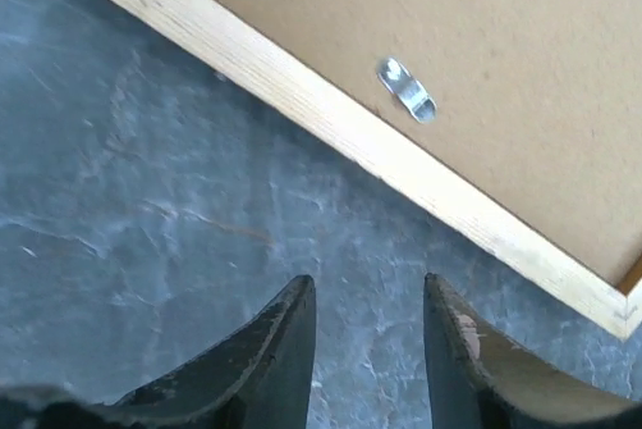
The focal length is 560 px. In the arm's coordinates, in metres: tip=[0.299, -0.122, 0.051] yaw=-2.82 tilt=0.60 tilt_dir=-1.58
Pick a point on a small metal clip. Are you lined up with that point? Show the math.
Small metal clip: pixel (404, 87)
Spot straight below the gripper: (340, 233)
Error right in the image ≈ 0.020 m
Error up in the image ≈ 0.049 m
Image right, in the arm's axes = (cos(yaw), sin(yaw)) = (cos(-2.82), sin(-2.82)) = (-0.949, -0.316)
Image up, in the arm's axes = (-sin(yaw), cos(yaw)) = (0.316, -0.949)
Move = error right · image right + error up · image up = 0.020 · (-0.949, -0.316) + 0.049 · (0.316, -0.949) = (-0.003, -0.053) m
Goal = tip + move = (0.299, -0.122) + (-0.003, -0.053) = (0.296, -0.175) m
Length of the move = √((-0.003)² + (-0.053)²) = 0.053 m
Lined up (within 0.02 m)? 0.053 ≥ 0.02, so no
